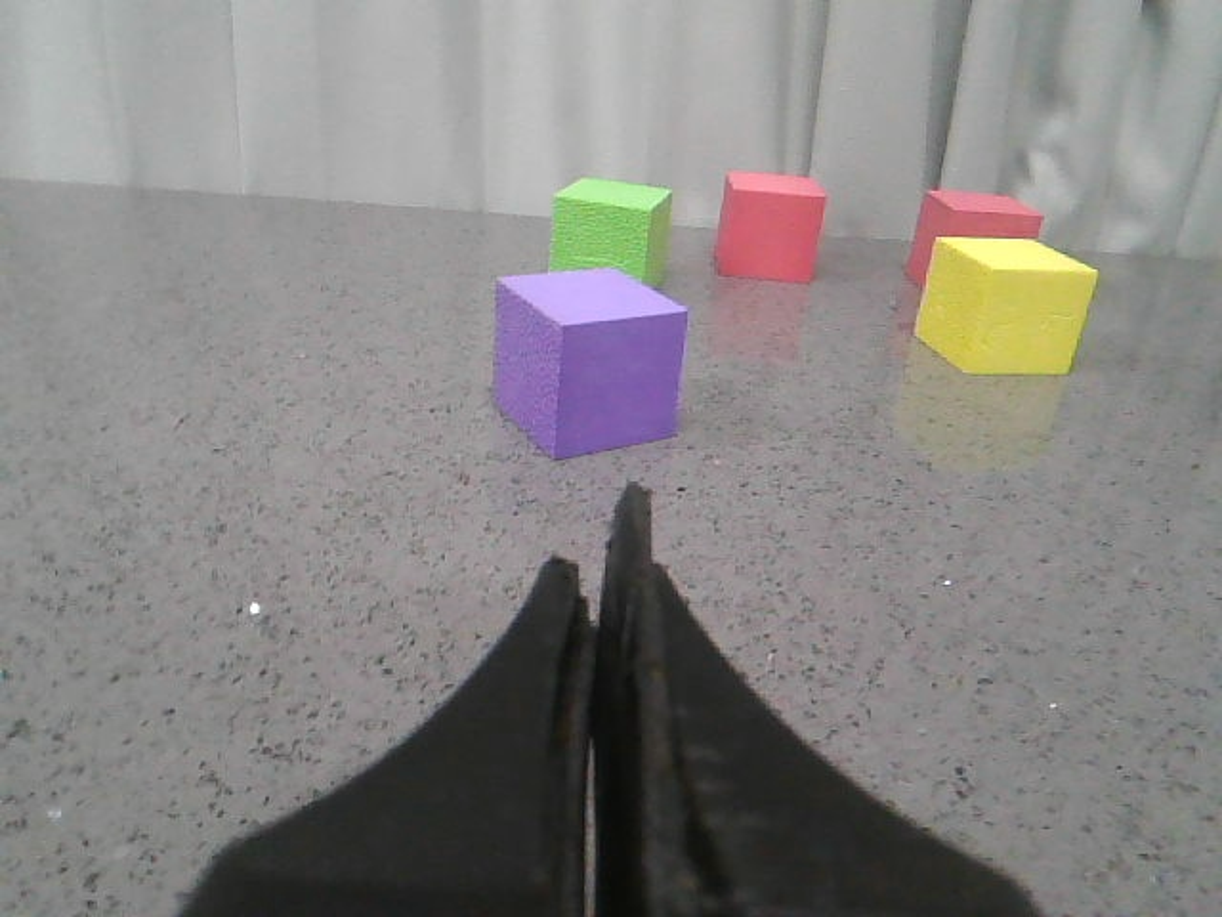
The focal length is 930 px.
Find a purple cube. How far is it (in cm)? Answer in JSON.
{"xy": [592, 342], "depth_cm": 36.4}
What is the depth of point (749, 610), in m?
0.299
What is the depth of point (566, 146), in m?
0.732
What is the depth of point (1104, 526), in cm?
36.9
